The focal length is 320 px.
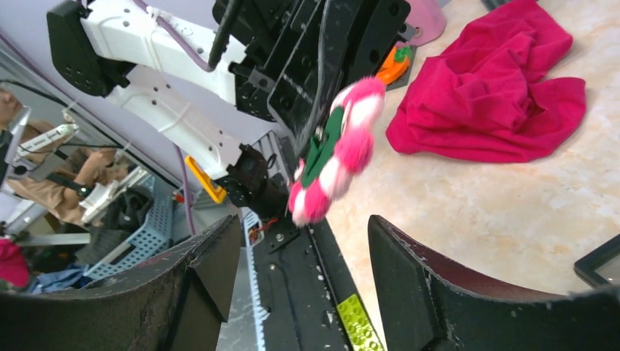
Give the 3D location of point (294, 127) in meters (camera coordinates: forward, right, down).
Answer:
(0.190, -0.010, -0.030)

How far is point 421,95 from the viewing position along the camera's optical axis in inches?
18.95

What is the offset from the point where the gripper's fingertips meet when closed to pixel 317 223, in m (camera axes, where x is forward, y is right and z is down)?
(0.399, 0.017, 0.058)

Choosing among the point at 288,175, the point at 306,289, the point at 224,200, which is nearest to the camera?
the point at 306,289

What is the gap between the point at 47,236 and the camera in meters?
2.562

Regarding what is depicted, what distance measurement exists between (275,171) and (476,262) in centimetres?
47.0

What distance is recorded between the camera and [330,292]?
440 mm

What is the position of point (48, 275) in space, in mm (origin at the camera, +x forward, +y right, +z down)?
(1064, -891, 332)

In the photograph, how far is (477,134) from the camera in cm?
42.2

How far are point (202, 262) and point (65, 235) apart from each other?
3.200 meters

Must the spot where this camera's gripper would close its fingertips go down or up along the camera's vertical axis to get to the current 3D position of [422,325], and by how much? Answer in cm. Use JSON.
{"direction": "down", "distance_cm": 1.8}

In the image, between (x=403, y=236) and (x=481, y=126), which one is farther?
(x=481, y=126)

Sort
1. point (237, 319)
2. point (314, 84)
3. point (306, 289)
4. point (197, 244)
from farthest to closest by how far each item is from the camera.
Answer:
1. point (237, 319)
2. point (306, 289)
3. point (314, 84)
4. point (197, 244)

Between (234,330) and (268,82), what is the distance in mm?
416

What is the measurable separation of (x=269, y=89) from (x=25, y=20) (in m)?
0.704

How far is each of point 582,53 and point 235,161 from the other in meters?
0.525

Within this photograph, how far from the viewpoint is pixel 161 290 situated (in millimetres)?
73

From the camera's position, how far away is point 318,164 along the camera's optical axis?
13.6 cm

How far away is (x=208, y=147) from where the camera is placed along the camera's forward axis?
486 mm

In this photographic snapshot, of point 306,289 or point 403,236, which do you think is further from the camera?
point 306,289

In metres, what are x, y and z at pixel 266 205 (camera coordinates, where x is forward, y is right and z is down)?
(0.581, -0.080, 0.050)

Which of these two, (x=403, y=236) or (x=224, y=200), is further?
(x=224, y=200)

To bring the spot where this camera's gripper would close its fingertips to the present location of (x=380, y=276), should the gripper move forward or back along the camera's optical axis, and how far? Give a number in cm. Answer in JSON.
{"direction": "back", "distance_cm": 2.0}

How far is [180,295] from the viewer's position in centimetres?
8.4

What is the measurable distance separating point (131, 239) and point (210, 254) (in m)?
0.753

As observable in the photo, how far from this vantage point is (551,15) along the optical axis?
512 mm

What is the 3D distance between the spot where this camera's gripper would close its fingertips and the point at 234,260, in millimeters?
35
